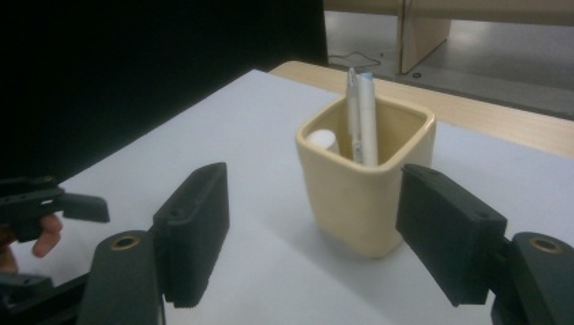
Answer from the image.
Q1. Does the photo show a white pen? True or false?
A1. True

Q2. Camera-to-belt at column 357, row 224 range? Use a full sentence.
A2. The camera can't see the belt from here.

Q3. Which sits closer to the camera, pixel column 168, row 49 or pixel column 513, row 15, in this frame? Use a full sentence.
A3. Pixel column 168, row 49 and pixel column 513, row 15 differ in depth, and the closer of them is pixel column 168, row 49.

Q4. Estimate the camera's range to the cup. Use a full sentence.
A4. The cup has a depth from the camera of 7.4 inches.

